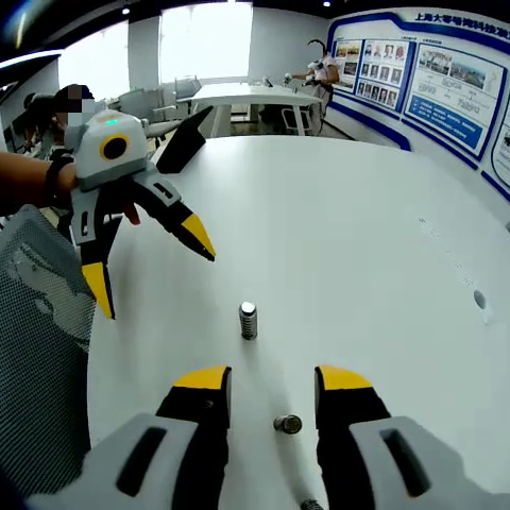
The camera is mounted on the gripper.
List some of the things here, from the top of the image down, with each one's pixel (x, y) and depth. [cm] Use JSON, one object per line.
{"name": "gray office chair", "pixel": [185, 87], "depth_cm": 269.3}
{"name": "white table", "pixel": [222, 97], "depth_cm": 151.2}
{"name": "gray office chair", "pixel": [139, 103], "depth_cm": 164.1}
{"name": "metal screw", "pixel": [248, 310], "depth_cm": 18.1}
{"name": "metal screw", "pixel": [291, 424], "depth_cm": 12.2}

